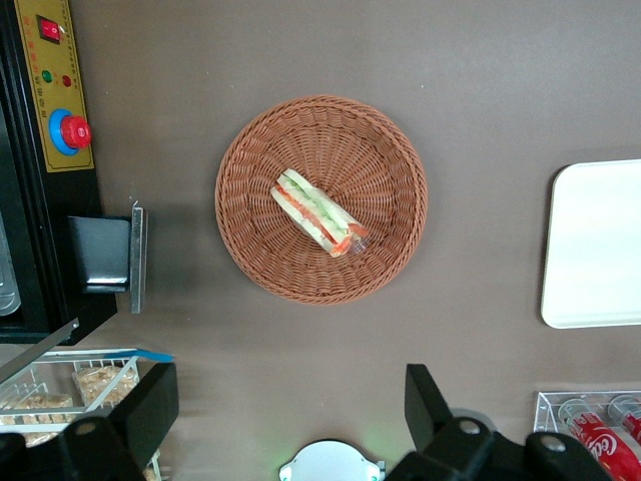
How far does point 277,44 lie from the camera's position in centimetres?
53.1

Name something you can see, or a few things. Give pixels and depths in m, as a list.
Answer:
- basket (260, 150): 0.553 m

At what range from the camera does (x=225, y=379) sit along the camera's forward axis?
0.689 m

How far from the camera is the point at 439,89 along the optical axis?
1.775 ft

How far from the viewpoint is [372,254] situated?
0.590 m

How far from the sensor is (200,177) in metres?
0.587

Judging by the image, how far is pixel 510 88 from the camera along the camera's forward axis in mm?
538

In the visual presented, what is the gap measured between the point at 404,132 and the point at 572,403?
55.2 cm

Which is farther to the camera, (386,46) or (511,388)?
(511,388)

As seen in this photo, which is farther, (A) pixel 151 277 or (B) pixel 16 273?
(A) pixel 151 277

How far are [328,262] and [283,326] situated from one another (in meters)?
0.143

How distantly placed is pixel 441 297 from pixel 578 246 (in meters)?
0.221

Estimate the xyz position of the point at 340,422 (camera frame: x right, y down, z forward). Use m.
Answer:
(0.031, 0.323, 0.708)

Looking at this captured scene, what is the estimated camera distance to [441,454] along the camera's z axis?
3.64 inches

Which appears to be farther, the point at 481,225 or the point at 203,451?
the point at 203,451

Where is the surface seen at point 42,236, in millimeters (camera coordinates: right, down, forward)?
(-344, -11, 474)

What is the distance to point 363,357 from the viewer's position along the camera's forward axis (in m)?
0.668

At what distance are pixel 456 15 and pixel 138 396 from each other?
0.579 m
